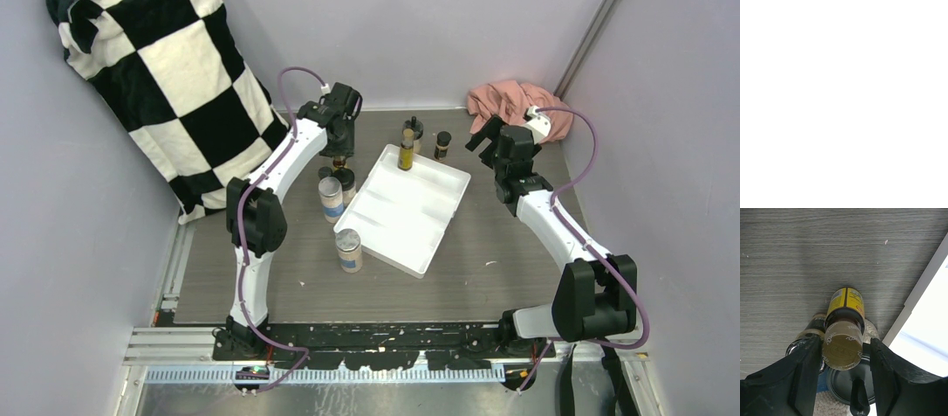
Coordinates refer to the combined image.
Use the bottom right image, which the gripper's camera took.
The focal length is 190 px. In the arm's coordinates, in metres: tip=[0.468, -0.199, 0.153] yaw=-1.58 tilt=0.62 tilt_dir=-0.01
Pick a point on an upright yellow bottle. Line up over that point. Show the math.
Upright yellow bottle: at (846, 300)
Spot straight below the gripper: (844, 340)
Offset right in the image ~ 0.001 m
Offset up in the image ~ 0.022 m
Image right, in the arm's axes = (cos(yaw), sin(yaw)) = (cos(-1.58), sin(-1.58)) = (-0.009, -1.000)
Image up, in the arm's axes = (-sin(yaw), cos(yaw)) = (1.000, -0.009)
Move = offset right * image right + offset up * image up = 0.001 * (-0.009, -1.000) + 0.022 * (1.000, -0.009) = (0.022, -0.001) m
Goal = tip + move = (0.468, -0.199) + (0.022, -0.001) = (0.490, -0.200) m
Length of the move = sqrt(0.022**2 + (-0.001)**2) = 0.022 m
Lined up to begin with (within 0.02 m)? 0.022 >= 0.02, so no
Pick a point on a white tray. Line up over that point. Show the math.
White tray: at (927, 288)
Spot straight below the gripper: (844, 340)
Offset right in the image ~ 0.096 m
Offset up in the image ~ 0.031 m
Image right, in the arm's axes = (cos(yaw), sin(yaw)) = (cos(-1.58), sin(-1.58)) = (-0.009, -1.000)
Image up, in the arm's axes = (-sin(yaw), cos(yaw)) = (1.000, -0.009)
Move = offset right * image right + offset up * image up = 0.096 * (-0.009, -1.000) + 0.031 * (1.000, -0.009) = (0.030, -0.096) m
Goal = tip + move = (0.468, -0.199) + (0.030, -0.096) = (0.498, -0.295) m
Length of the move = sqrt(0.030**2 + (-0.096)**2) = 0.101 m
Lined up to begin with (within 0.02 m)? 0.101 >= 0.02, so no
